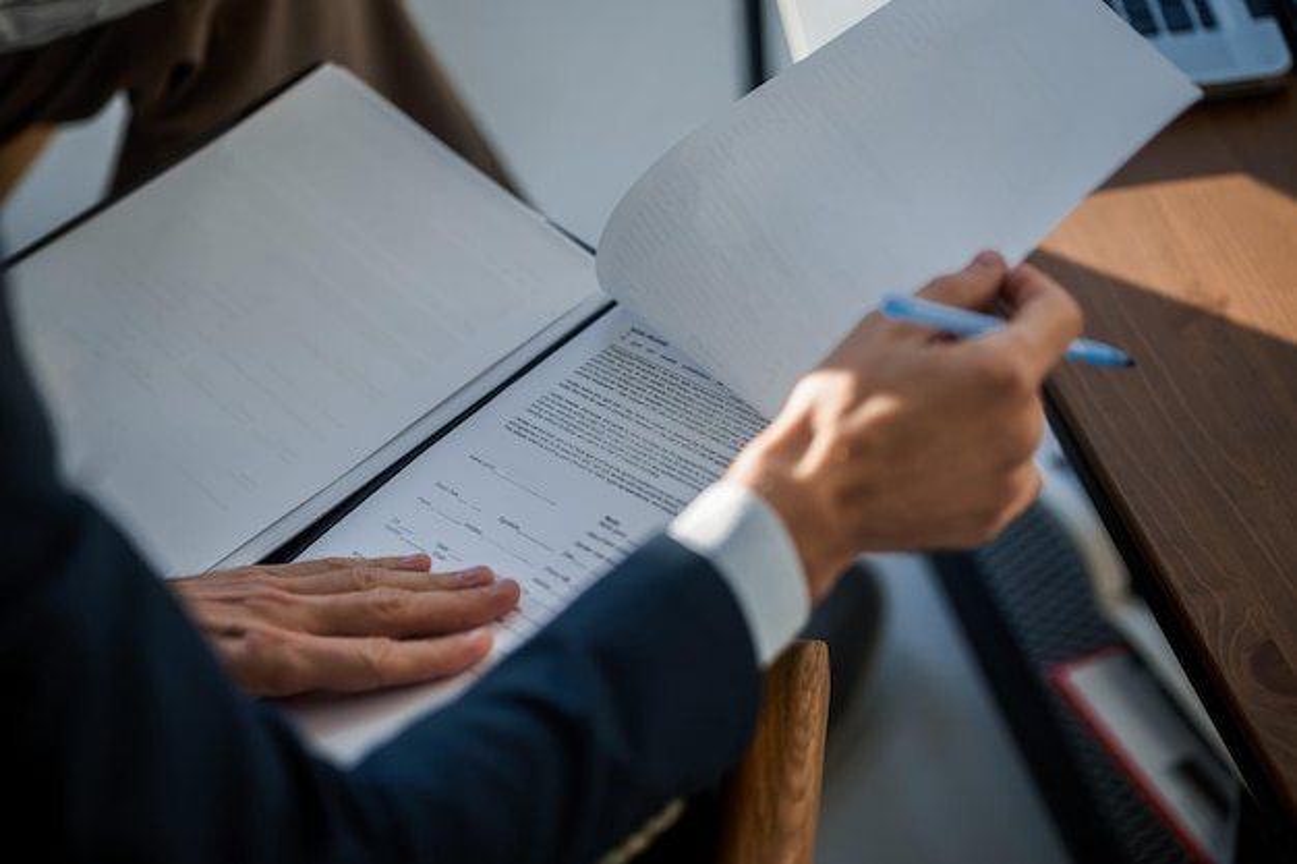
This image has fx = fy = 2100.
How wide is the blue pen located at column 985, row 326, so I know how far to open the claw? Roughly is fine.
8 mm
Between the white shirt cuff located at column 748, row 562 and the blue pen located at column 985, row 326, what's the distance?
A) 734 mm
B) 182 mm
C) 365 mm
B
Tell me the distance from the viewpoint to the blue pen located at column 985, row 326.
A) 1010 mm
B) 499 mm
A
